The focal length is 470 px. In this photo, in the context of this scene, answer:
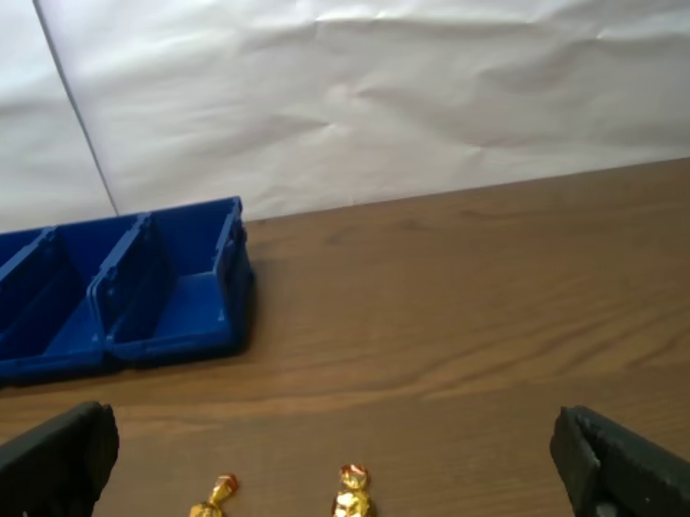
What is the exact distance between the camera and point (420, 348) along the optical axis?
36.7 centimetres

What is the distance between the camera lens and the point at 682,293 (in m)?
0.383

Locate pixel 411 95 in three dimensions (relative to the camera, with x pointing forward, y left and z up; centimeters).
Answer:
(54.4, -7.7, 18.8)

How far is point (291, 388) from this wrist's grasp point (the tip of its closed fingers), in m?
0.259

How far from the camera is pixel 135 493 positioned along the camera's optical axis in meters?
0.285

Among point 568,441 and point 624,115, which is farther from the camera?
point 624,115

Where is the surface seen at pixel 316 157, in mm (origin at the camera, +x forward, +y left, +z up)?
(575, 34, 123)

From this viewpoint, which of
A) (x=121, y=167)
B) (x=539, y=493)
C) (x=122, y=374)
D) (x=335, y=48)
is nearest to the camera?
(x=539, y=493)

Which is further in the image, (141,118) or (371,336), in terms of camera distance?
(141,118)

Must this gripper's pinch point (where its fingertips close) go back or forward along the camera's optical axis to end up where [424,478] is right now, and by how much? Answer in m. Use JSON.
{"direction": "forward", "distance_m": 0.170}

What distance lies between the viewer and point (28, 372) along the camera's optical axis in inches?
14.51

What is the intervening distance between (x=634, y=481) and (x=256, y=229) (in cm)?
55.1

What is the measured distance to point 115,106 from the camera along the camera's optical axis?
534 millimetres

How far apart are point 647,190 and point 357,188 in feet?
1.124

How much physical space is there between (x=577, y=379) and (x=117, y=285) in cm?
35.3

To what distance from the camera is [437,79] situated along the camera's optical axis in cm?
53.7

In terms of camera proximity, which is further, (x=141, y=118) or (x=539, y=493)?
(x=141, y=118)

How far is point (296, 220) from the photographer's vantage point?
1.983 ft

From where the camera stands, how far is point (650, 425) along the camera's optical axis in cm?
28.0

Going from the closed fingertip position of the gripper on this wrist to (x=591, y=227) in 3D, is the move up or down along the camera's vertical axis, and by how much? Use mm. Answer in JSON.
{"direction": "up", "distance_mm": 64}

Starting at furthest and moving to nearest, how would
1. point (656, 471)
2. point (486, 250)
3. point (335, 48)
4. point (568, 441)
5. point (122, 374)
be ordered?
point (335, 48), point (486, 250), point (122, 374), point (568, 441), point (656, 471)

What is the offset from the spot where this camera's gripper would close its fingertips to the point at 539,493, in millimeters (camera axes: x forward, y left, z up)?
(154, -106, -96)

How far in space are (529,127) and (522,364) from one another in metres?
0.347

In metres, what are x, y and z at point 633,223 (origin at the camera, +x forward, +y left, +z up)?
(0.492, -0.301, 0.037)

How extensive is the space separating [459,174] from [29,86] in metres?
0.508

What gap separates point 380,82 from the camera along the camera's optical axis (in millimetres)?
535

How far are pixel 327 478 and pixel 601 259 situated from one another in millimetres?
327
